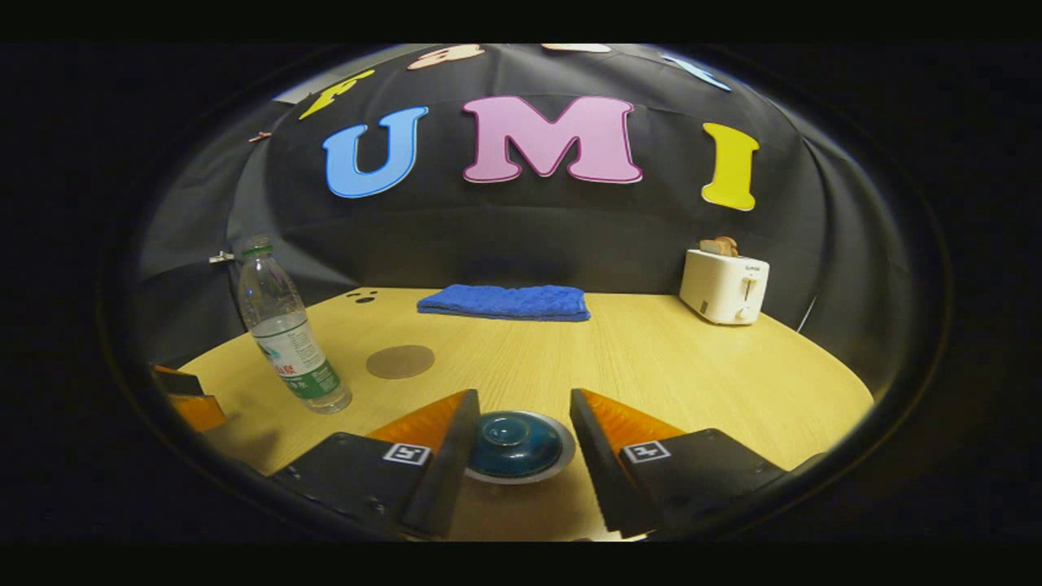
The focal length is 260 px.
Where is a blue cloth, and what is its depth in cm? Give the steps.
Pixel: (540, 303)
Edge pixels: (420, 300), (584, 304)
Span in pixels = √((584 - 420)² + (304 - 300)²) = 164 px
True span ≈ 34.6 cm
Distance = focal length · true span / span in pixels = 260 · 34.6 / 164 = 54.9 cm
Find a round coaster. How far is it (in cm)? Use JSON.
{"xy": [403, 360], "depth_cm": 33.3}
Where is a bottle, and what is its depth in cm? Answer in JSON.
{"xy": [320, 389], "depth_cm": 18.9}
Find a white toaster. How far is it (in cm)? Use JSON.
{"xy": [725, 279], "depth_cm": 38.8}
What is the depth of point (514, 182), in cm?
52.5
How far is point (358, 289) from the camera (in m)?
0.704
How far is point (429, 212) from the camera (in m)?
0.573
